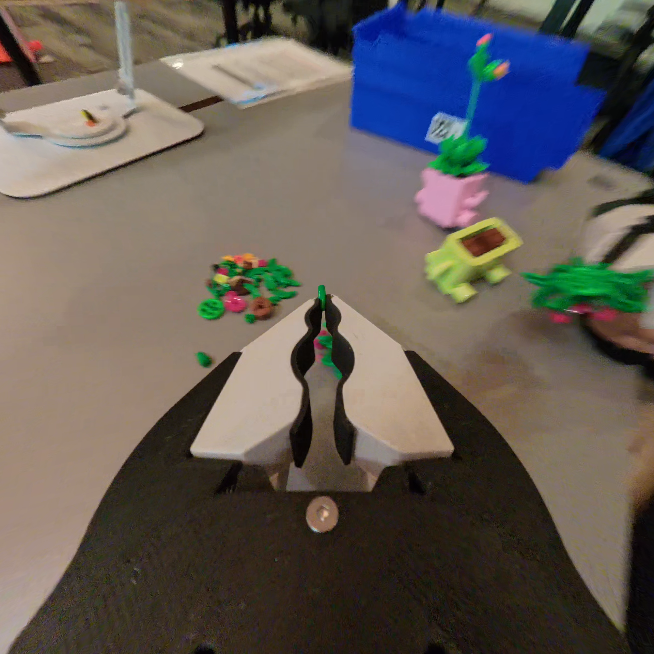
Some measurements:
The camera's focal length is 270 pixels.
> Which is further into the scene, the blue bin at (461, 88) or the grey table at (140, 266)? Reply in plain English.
Of the blue bin at (461, 88) and the grey table at (140, 266), the one sitting further away is the blue bin.
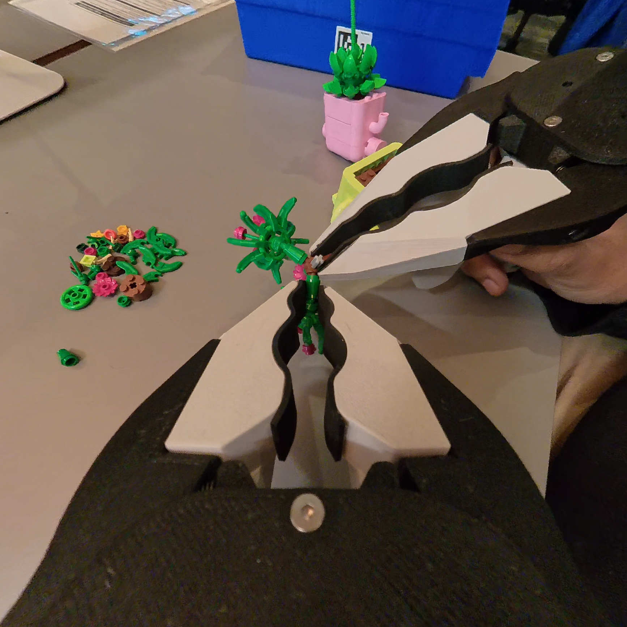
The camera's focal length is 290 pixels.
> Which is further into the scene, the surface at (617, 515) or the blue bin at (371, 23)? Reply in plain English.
Of the surface at (617, 515) and the blue bin at (371, 23), the one sitting further away is the blue bin at (371, 23).
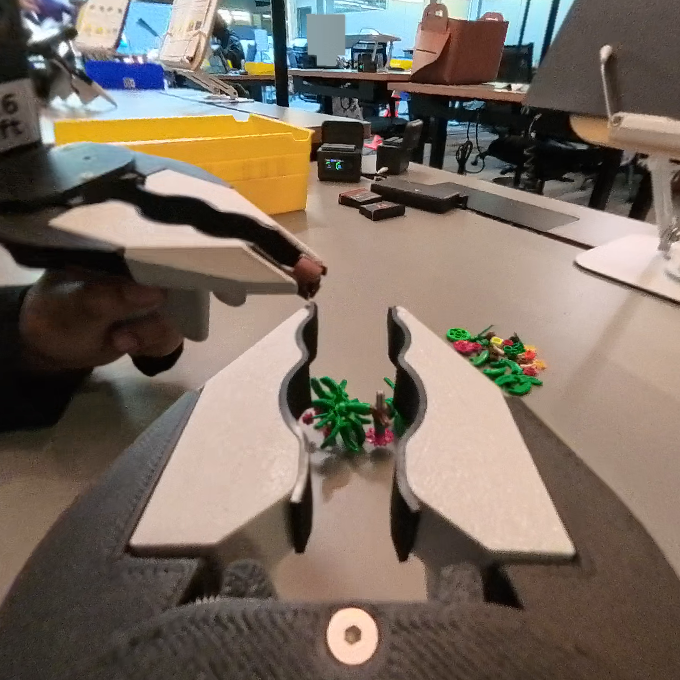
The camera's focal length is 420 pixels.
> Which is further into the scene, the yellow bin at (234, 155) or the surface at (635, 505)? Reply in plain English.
Of the yellow bin at (234, 155) and the surface at (635, 505), the one sitting further away is the yellow bin at (234, 155).
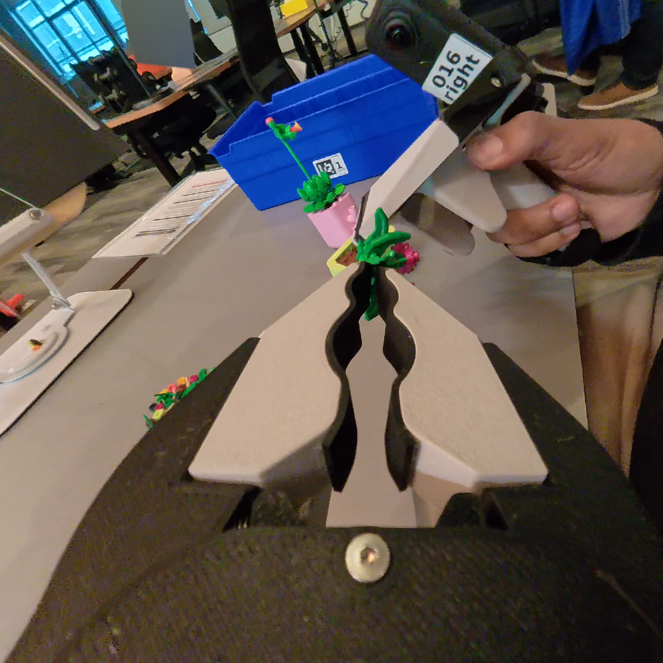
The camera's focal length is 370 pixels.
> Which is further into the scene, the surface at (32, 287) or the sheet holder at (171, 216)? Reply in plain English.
Of the surface at (32, 287) and the sheet holder at (171, 216), the one sitting further away is the surface at (32, 287).
